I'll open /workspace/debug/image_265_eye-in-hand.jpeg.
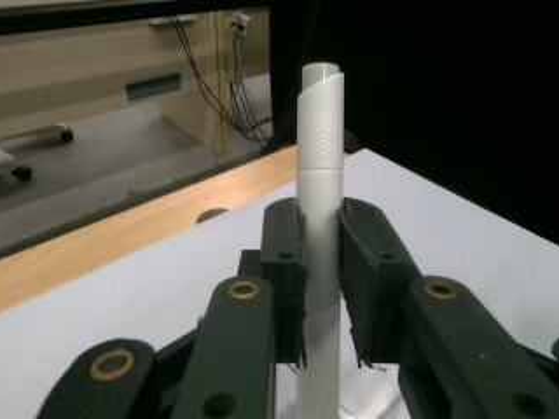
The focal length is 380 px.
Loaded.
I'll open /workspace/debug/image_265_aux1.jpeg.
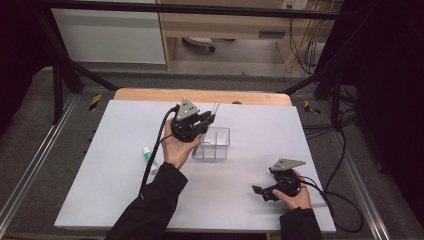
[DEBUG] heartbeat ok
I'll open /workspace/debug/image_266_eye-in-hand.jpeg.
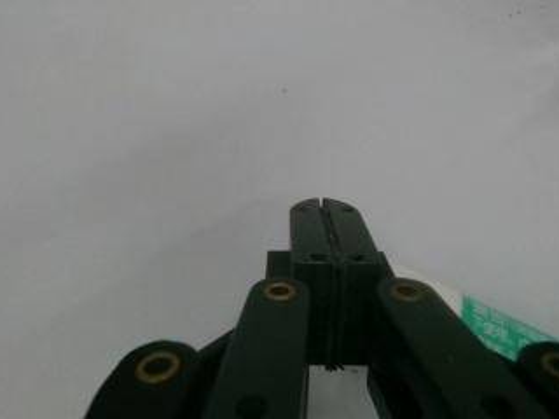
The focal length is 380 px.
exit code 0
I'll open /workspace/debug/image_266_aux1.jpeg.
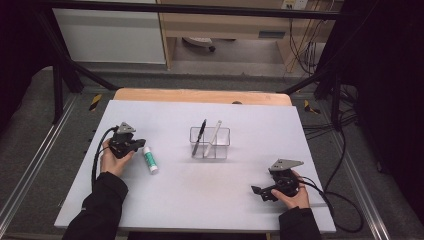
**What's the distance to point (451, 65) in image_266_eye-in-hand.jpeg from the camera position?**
It's about 0.18 m away.

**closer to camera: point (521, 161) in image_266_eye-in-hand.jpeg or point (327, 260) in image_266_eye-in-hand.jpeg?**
Closer: point (327, 260) in image_266_eye-in-hand.jpeg

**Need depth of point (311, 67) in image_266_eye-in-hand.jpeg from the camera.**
Its depth is about 0.18 m.

